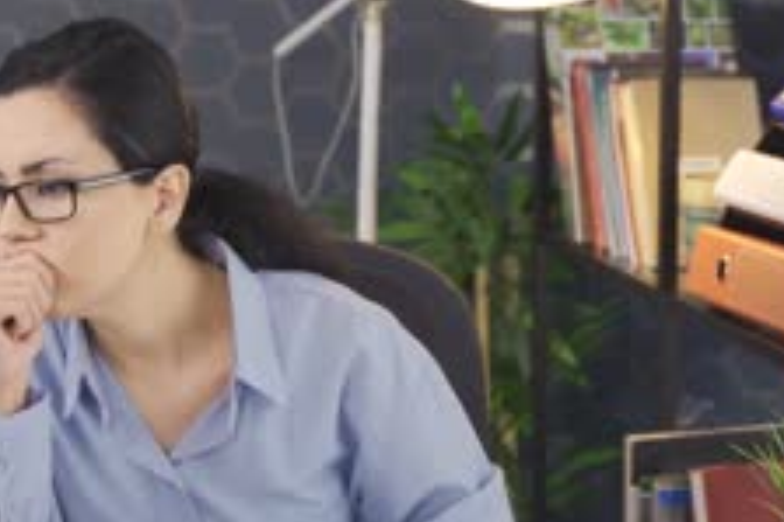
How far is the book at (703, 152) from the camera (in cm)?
342.2
